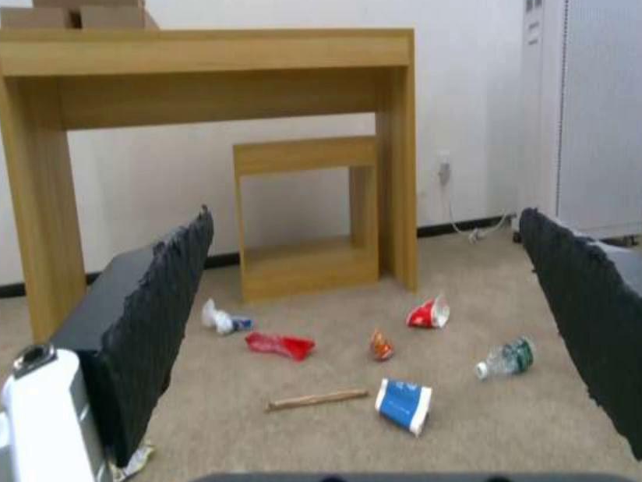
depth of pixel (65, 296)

I'd say 144 centimeters.

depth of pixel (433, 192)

I'd say 219 centimeters.

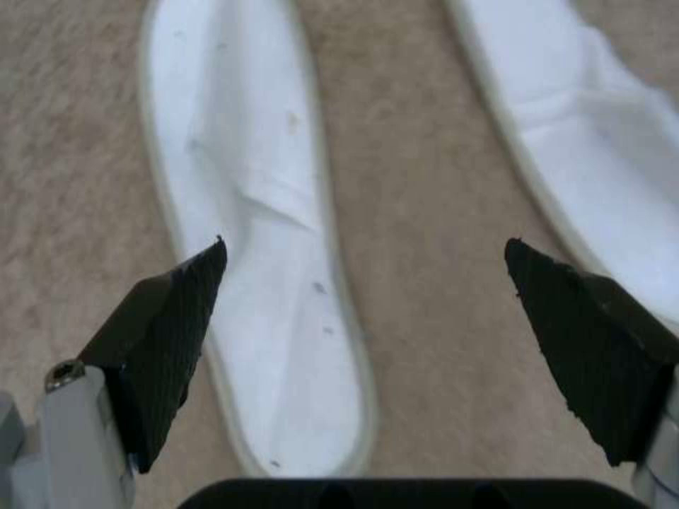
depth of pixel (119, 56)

I'd say 23 centimeters.

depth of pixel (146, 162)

I'd say 22 centimeters.

